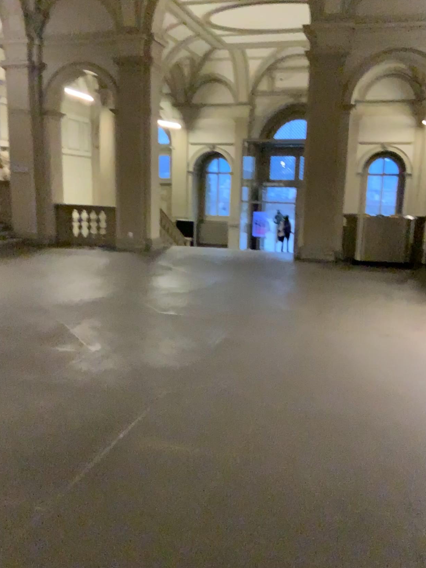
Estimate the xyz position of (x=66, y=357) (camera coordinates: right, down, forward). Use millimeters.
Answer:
(-1284, 652, 4822)

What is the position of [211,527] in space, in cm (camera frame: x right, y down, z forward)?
(-1, 112, 252)

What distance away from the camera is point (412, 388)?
4.35m

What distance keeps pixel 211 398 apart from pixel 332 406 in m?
0.88

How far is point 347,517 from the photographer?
8.63ft

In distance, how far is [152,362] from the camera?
4.78m

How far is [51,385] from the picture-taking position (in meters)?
4.18

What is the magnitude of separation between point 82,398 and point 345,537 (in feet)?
7.07

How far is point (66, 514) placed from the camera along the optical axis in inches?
101

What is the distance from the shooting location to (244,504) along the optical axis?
107 inches

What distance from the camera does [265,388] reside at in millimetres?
4268

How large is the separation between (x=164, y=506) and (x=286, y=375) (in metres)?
2.08

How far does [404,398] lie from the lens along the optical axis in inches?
163

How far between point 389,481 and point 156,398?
1.73 m

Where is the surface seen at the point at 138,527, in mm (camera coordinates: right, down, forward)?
(-337, 1112, 2499)

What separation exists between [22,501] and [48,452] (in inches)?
19.5

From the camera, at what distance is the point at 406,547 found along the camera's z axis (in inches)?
95.0
